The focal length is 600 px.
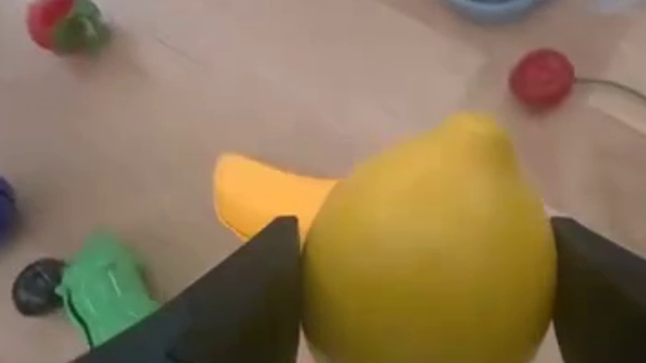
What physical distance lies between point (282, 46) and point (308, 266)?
0.22m

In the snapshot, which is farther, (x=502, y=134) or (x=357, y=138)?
(x=357, y=138)

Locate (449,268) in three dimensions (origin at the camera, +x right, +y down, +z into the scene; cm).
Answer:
(1.8, 1.2, 8.4)

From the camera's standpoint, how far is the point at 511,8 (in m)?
0.26

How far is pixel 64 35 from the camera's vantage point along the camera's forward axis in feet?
1.01

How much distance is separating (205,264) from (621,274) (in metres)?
0.22

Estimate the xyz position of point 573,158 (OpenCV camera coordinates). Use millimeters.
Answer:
(107, -10, 242)

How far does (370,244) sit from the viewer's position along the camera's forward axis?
8.8cm

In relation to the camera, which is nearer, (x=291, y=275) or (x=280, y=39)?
(x=291, y=275)

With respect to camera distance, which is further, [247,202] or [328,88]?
[328,88]

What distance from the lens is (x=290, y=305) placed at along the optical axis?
83 millimetres

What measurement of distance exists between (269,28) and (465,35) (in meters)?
0.10

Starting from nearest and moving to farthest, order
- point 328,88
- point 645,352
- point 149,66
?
point 645,352, point 328,88, point 149,66

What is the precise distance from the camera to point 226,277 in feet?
0.25

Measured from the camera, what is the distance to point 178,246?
28.1 centimetres

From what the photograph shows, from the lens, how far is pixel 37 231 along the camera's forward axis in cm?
30.3

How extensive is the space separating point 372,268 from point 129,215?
0.23 metres

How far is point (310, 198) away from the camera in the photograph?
0.780ft

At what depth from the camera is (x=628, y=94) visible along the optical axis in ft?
0.80

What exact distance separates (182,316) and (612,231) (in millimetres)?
210

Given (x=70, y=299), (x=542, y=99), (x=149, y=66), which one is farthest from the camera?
(x=149, y=66)

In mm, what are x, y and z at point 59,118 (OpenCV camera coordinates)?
(-136, -33, 320)

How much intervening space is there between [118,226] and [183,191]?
35 mm
